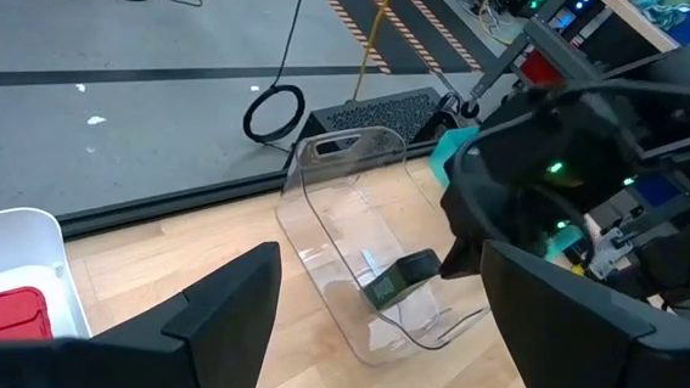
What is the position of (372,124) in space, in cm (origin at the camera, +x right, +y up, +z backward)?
(8.2, 20.4, -116.4)

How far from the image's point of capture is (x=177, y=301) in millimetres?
71

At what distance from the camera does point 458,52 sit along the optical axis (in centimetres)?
322.1

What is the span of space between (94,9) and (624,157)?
2.15 metres

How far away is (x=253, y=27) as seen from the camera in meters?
2.21

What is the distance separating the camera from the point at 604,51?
2443 mm

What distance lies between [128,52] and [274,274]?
1.95 metres

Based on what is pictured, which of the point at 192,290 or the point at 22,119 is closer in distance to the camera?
the point at 192,290

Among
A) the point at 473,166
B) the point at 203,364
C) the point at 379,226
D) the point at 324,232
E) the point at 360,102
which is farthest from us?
the point at 360,102

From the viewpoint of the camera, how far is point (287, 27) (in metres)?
2.36

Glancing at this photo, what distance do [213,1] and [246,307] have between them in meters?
2.48

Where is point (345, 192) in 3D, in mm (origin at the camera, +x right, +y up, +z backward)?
(0, 2, -568)

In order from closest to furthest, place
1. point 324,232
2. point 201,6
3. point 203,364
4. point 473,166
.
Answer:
point 203,364 → point 473,166 → point 324,232 → point 201,6

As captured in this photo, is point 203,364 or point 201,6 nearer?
point 203,364

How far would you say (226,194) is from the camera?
0.46 metres

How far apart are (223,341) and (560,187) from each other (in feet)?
0.98

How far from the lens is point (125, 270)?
377 millimetres

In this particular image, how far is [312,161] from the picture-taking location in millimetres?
480

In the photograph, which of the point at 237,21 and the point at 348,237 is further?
the point at 237,21

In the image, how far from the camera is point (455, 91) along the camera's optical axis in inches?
109.64

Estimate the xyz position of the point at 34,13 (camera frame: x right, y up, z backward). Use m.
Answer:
(-1.273, 0.739, -1.587)

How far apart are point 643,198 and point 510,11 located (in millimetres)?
3243

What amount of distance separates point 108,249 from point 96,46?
1.64 metres
